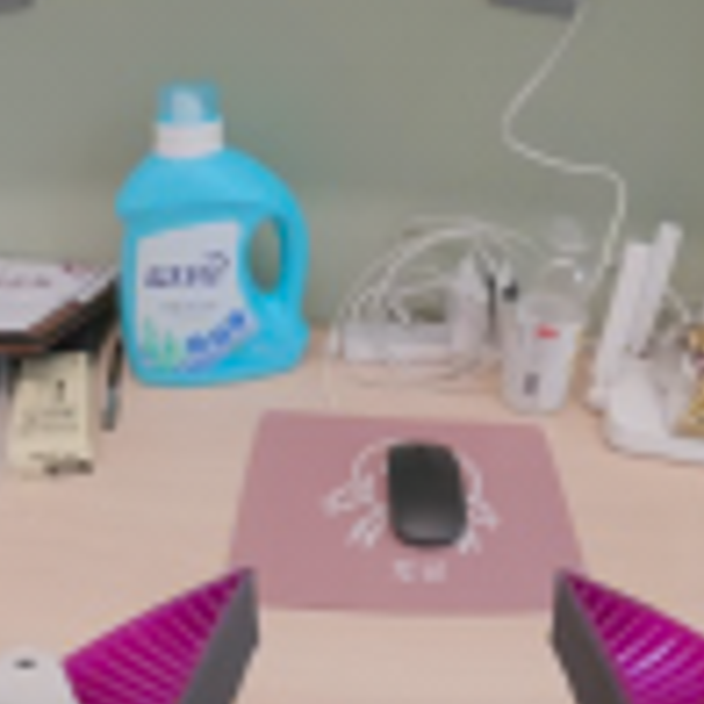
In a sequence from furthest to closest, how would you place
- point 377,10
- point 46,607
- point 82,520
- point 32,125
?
point 32,125 → point 377,10 → point 82,520 → point 46,607

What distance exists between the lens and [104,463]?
0.499 m

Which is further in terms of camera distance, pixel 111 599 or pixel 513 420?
pixel 513 420

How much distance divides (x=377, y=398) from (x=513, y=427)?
13.1cm

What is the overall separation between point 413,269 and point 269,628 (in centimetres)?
40.5

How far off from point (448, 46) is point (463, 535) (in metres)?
0.436

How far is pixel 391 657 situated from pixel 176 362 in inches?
13.17

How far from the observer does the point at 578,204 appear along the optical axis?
0.615 metres

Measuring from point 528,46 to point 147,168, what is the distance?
1.205ft

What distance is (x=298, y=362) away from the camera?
2.074ft

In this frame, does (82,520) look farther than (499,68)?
No

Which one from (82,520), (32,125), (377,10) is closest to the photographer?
(82,520)

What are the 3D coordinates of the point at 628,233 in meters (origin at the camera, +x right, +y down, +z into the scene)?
(0.296, -0.129, 0.625)

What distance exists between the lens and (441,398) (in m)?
0.601

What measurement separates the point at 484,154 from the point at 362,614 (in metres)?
0.441

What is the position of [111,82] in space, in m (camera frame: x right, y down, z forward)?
(-0.252, -0.274, 0.571)

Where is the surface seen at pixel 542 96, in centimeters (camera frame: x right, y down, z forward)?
(18.2, -25.0, 55.9)

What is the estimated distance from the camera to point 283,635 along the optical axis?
376mm

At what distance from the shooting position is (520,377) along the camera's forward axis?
564 millimetres

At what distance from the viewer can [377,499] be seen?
486 mm

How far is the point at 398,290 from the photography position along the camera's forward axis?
0.667 metres

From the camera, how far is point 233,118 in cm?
58.9

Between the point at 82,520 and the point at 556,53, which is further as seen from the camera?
the point at 556,53
